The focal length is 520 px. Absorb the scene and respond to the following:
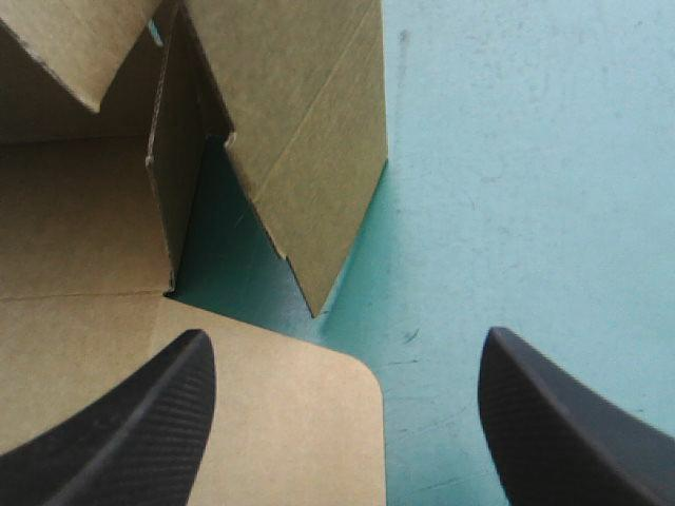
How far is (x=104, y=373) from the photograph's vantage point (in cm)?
22.5

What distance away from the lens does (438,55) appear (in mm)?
302

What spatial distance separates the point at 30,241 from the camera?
261 mm

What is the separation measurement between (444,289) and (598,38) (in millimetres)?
179

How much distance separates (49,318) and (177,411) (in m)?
0.174

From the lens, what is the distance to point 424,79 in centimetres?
29.4

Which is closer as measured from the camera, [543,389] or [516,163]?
[543,389]

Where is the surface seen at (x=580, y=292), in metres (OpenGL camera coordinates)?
(0.105, -0.028, -0.226)

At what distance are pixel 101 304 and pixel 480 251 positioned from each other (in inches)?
6.92

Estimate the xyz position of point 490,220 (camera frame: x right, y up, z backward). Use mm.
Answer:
(73, 4, -247)

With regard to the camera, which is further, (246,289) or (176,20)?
(246,289)

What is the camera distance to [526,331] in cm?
22.0

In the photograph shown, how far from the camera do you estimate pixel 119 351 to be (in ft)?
0.753

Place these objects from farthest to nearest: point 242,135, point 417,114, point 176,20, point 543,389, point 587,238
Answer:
point 417,114 → point 587,238 → point 176,20 → point 242,135 → point 543,389

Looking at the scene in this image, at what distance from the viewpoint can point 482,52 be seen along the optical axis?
0.983 ft

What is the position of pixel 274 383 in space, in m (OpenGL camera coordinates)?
(-0.026, -0.065, -0.218)

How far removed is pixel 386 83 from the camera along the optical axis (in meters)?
0.294

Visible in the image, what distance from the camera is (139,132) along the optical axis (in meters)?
0.288

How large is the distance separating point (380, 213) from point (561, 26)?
16.2 centimetres

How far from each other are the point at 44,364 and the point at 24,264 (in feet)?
0.180

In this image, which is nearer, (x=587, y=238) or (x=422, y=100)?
(x=587, y=238)

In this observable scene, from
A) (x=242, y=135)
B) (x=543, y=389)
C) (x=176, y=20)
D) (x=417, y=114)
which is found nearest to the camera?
(x=543, y=389)

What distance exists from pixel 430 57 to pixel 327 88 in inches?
6.23
